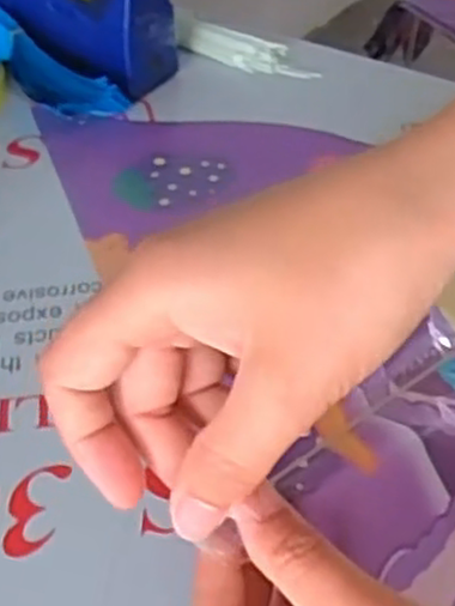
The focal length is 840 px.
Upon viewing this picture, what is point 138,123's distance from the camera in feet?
2.210

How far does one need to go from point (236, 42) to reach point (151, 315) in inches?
22.52

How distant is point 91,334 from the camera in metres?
0.227

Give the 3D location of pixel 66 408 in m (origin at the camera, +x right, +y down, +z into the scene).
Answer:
(-0.046, 0.029, 0.240)

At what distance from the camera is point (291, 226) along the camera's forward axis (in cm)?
21.5

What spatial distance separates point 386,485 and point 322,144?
15.64 inches

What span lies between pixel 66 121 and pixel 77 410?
0.467 m

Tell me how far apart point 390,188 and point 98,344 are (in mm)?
88

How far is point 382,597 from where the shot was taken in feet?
0.762

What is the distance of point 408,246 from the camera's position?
0.696 feet

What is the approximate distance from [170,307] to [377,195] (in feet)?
0.198

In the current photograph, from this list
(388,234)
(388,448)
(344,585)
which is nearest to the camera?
(388,234)

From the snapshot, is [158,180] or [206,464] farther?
[158,180]

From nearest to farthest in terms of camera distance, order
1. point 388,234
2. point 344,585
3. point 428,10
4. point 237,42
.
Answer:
point 388,234 < point 344,585 < point 237,42 < point 428,10

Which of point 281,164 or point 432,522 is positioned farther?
point 281,164

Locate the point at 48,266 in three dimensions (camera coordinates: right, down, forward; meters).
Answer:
(-0.117, -0.024, 0.544)

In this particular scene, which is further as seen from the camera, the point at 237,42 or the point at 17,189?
the point at 237,42

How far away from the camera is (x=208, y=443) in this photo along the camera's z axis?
0.745 feet

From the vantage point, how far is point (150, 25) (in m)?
0.670

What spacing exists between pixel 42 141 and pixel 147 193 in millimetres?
112

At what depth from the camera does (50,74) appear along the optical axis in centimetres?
66.7

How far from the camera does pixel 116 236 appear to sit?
0.553 meters

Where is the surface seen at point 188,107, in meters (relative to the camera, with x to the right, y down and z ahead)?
(-0.034, -0.170, 0.710)
